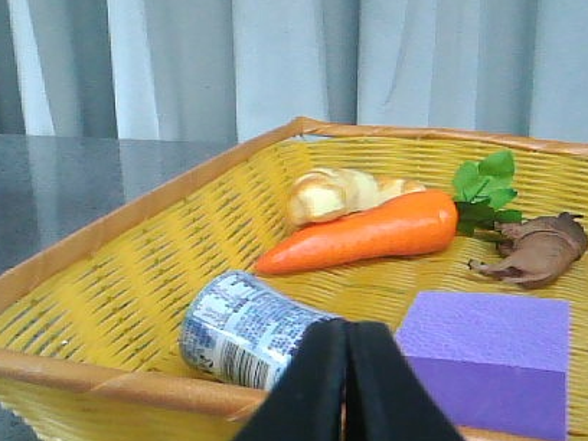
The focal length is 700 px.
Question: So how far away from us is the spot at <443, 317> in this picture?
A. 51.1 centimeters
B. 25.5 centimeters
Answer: B

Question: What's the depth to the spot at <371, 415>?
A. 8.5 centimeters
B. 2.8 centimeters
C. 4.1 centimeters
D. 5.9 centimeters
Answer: A

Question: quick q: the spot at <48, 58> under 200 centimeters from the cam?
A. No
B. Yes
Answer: B

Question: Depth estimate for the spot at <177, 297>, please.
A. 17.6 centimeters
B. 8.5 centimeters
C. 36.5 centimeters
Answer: C

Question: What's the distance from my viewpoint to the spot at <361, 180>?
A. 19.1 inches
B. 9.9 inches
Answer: A

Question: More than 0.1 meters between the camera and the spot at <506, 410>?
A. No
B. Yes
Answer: B

